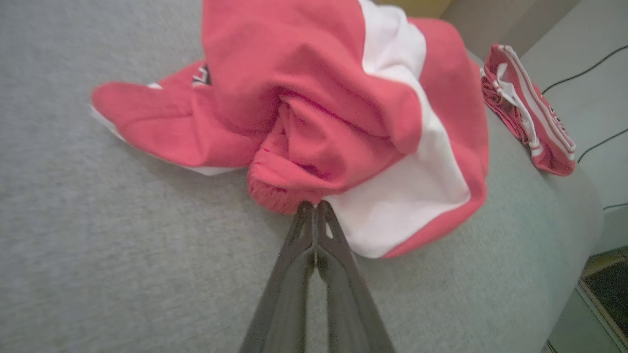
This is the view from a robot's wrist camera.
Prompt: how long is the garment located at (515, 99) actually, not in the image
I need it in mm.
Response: Around 174mm, longest side.

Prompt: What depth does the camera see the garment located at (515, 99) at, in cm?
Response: Around 29.5cm.

